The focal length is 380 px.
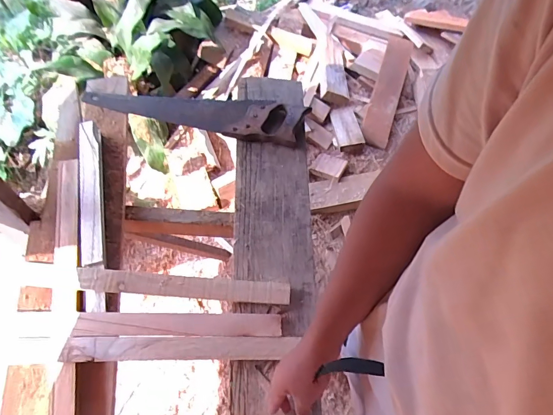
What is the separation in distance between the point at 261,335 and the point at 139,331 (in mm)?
205

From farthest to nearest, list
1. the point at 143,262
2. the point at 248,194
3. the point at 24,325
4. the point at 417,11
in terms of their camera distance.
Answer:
the point at 417,11 > the point at 143,262 > the point at 248,194 > the point at 24,325

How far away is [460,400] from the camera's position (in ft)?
0.878

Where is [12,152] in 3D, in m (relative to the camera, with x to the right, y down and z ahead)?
(-1.449, -0.303, 2.090)

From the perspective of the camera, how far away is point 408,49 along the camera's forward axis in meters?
1.743

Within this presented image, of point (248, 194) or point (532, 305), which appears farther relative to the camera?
point (248, 194)

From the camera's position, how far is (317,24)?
1.892 m

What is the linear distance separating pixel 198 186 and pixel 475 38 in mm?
1124

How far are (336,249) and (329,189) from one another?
0.745 ft

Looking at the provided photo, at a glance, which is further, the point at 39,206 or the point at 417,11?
the point at 417,11

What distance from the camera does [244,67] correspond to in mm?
1582

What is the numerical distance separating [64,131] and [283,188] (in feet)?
1.682

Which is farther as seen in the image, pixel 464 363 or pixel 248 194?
pixel 248 194

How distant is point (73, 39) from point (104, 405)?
1356mm

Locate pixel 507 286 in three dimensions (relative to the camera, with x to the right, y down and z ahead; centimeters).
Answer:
(13.8, 4.7, 22.7)

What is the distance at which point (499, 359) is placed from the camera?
0.772 ft

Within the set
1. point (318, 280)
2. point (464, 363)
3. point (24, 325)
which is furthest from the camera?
point (318, 280)

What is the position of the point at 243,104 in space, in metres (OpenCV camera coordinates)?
(-0.075, -0.233, 0.861)

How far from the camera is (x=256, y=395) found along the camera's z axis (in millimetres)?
627

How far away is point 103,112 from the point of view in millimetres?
860

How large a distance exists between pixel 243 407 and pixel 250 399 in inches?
0.66

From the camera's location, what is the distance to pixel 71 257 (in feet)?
2.253

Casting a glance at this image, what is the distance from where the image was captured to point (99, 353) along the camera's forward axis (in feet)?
2.023
